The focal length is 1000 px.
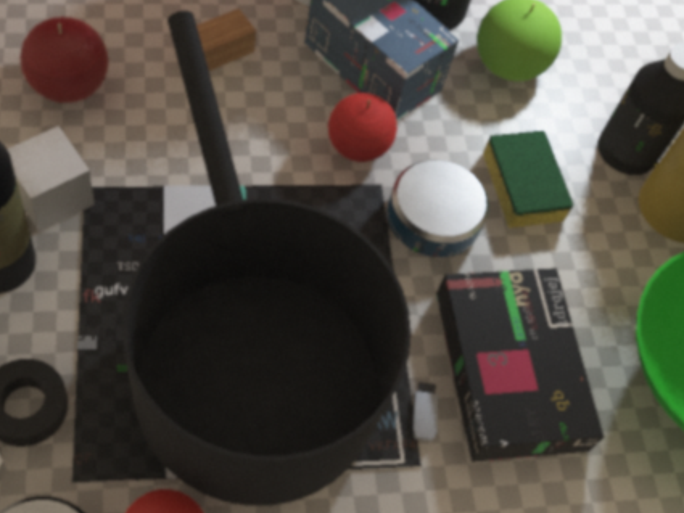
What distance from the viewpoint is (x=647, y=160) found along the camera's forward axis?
92.2 cm

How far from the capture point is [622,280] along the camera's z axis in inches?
34.78

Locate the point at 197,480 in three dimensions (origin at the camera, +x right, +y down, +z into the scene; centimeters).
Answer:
(-10.4, 16.0, 71.4)

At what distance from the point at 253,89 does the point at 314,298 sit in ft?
0.751

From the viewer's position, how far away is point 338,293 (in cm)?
80.9

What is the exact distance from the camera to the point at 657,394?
76.9 centimetres

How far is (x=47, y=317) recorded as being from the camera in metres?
0.792

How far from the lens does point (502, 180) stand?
2.923 feet

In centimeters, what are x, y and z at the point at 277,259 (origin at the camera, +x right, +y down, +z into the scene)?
(-5.2, 0.3, 80.5)

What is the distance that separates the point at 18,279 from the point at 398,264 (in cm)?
31.6

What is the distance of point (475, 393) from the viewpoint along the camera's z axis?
2.532 feet

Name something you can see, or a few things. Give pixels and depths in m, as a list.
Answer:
- box (379, 37): 0.888 m

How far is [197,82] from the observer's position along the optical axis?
75.9 centimetres
